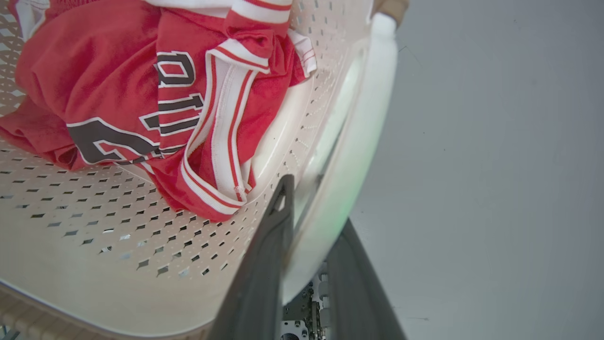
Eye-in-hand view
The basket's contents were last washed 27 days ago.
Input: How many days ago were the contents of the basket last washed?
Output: The contents of the basket were last washed 27 days ago.
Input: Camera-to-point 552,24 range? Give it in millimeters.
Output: 358 millimeters
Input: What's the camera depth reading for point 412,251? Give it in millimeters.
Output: 399 millimeters
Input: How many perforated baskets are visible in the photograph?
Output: There is one perforated basket visible.
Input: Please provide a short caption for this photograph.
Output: Sports garment inside a laundry basket
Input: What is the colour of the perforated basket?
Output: Off-white
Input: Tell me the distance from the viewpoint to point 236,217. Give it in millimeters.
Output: 229 millimeters
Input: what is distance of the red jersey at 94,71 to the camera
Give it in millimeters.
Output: 180 millimeters
